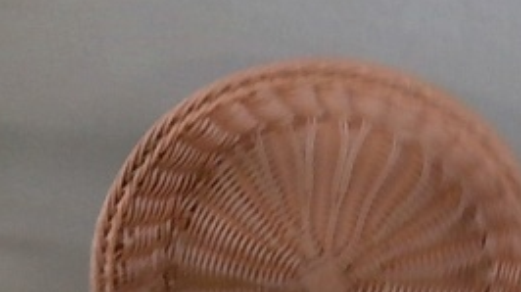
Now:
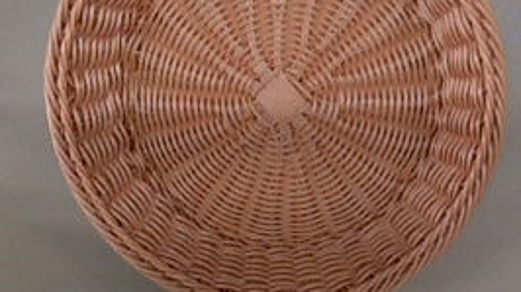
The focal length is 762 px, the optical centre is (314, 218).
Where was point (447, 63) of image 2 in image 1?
[497, 276]
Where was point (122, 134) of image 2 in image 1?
[161, 288]
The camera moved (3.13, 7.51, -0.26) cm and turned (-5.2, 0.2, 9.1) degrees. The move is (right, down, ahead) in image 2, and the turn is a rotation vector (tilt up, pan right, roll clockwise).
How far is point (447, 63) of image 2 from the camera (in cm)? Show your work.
Match in image 1: (497, 276)
Lens distortion: small
Without the rotation = (497, 276) rotated by (5.2, -0.2, -9.1) degrees = (495, 178)
Parallax in y = 178 - 63 = 115 px
Pixels from centre = 178 - 218 = -40 px
Depth = (focal length * move down - pixels from centre * move ahead) / parallax = (762 * 7.51 - (-40) * (-0.26)) / 115 = (5722.62 - 10.4) / 115 = 5712.22 / 115 = 49.7 cm
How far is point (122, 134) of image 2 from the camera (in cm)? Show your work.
Match in image 1: (161, 288)
Lens distortion: small
Without the rotation = (161, 288) rotated by (5.2, -0.2, -9.1) degrees = (167, 242)
Parallax in y = 242 - 134 = 108 px
Pixels from centre = 242 - 218 = 24 px
Depth = (focal length * move down - pixels from centre * move ahead) / parallax = (762 * 7.51 - 24 * (-0.26)) / 108 = (5722.62 - (-6.24)) / 108 = 5728.86 / 108 = 53.0 cm
